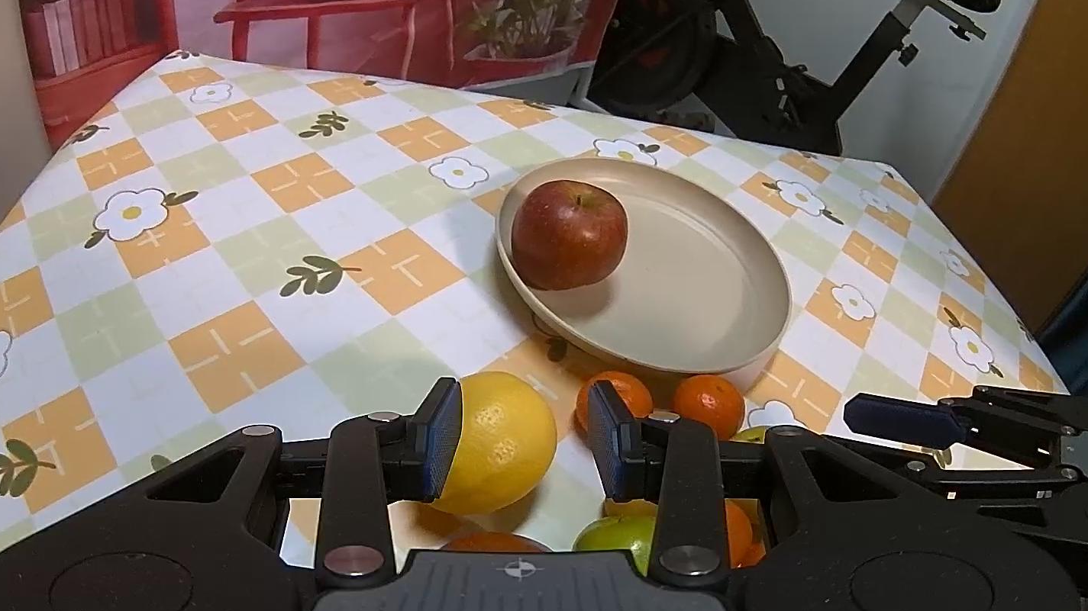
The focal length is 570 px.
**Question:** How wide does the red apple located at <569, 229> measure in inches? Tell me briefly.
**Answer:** Best guess: 2.5 inches.

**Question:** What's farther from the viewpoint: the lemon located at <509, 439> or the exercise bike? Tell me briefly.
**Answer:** The exercise bike lies farther out.

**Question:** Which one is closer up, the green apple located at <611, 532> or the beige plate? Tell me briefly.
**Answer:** I'd say the green apple.

